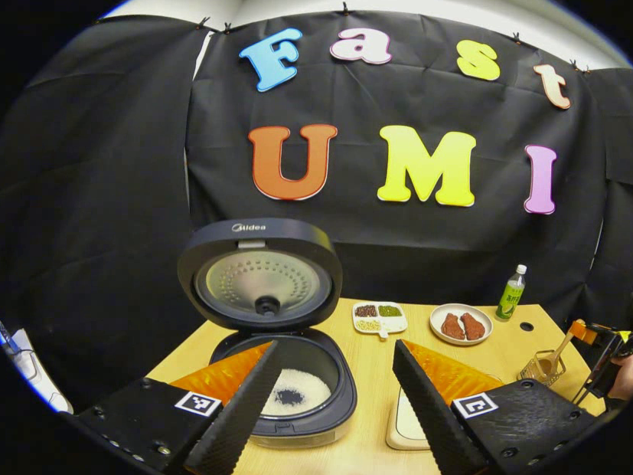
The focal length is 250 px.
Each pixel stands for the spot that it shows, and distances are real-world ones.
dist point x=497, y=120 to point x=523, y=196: 12.1 inches
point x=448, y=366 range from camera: 3.7 inches
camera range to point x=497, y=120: 22.1 inches
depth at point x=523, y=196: 23.0 inches
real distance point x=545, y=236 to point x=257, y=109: 44.4 inches
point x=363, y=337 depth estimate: 22.0 inches
